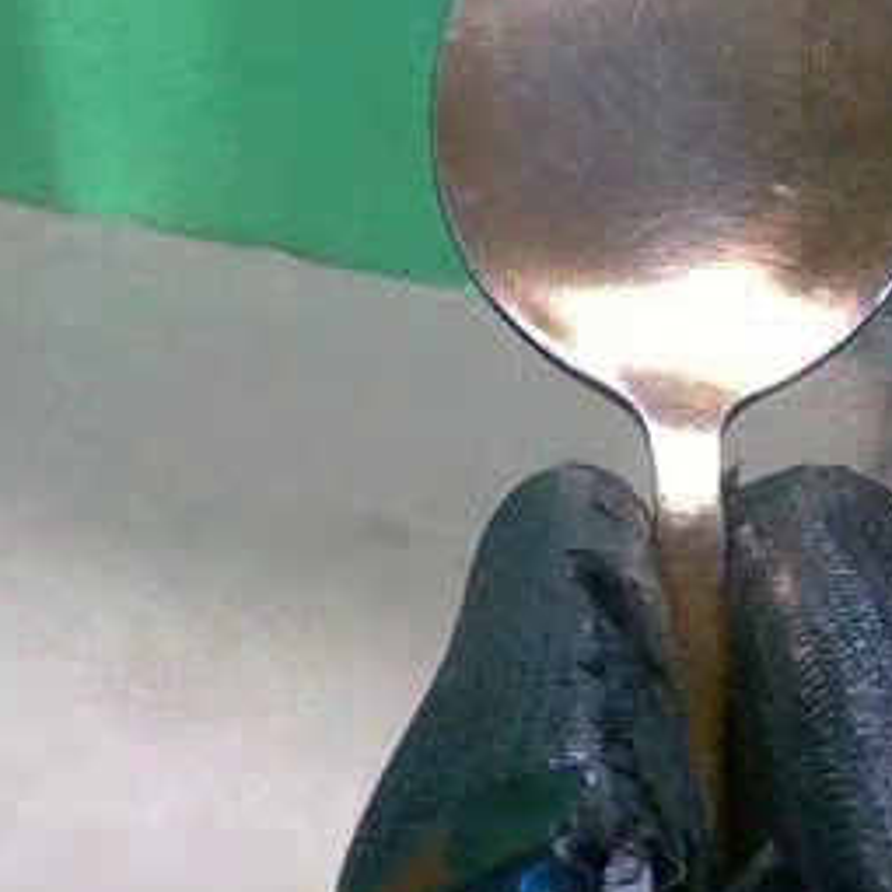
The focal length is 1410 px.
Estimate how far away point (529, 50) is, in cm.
12.0
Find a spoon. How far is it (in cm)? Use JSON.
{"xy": [683, 68], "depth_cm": 12.0}
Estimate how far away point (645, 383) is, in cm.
11.8
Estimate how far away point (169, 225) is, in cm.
59.3
